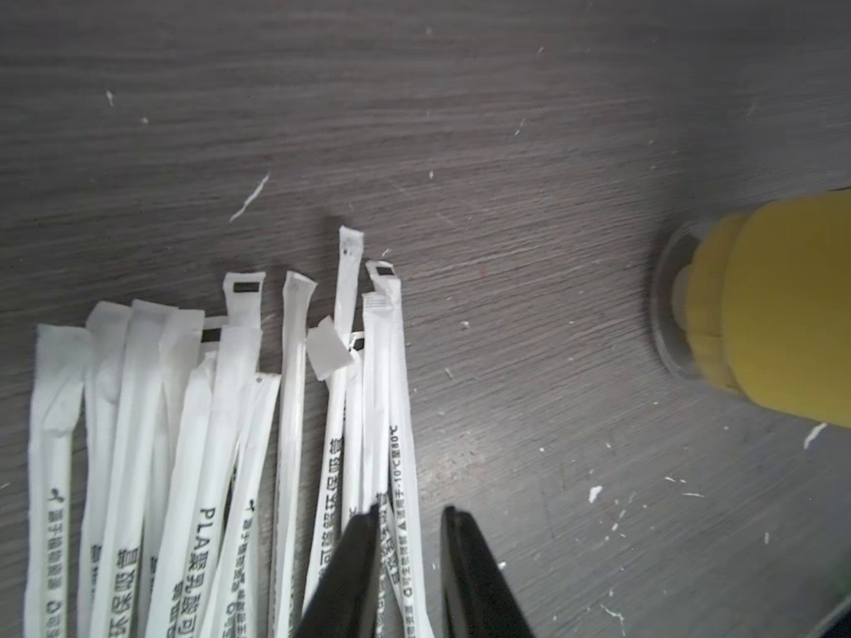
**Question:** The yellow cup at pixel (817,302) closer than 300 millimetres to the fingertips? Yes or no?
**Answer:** Yes

